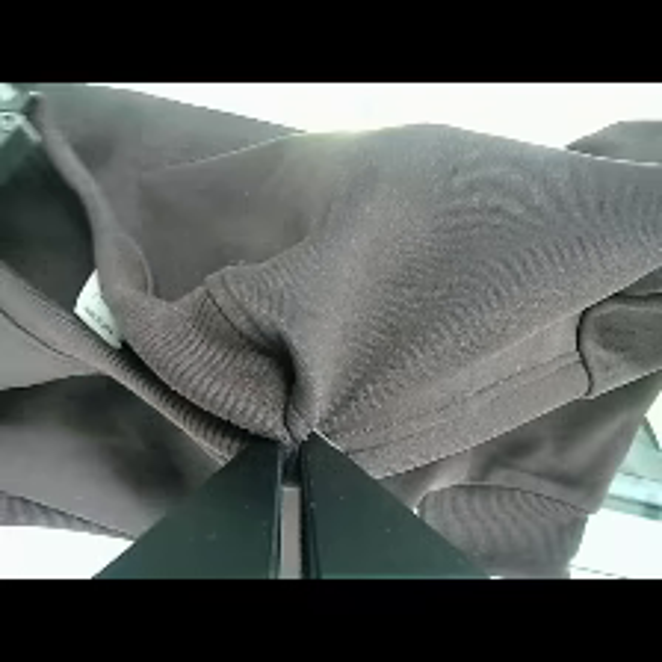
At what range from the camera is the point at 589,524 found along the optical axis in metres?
0.42

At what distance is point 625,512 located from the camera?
0.42 m

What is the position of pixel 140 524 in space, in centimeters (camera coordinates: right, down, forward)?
(-7.7, 8.3, 35.7)

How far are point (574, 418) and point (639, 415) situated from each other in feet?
0.12

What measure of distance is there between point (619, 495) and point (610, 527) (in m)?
0.02

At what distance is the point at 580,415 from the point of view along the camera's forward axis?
40.1 centimetres

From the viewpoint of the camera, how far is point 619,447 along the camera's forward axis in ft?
1.32

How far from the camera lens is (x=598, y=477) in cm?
40.1

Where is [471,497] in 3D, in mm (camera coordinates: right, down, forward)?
(110, 78, 404)

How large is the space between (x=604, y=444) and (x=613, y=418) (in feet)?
0.06

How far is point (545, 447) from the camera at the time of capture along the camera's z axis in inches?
15.83

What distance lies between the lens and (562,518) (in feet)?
1.32

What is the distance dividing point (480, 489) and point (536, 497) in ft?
0.11

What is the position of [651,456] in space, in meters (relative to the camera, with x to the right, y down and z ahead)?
(0.222, 0.054, 0.414)

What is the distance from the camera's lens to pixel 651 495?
1.369 feet

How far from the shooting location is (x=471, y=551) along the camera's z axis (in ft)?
1.33
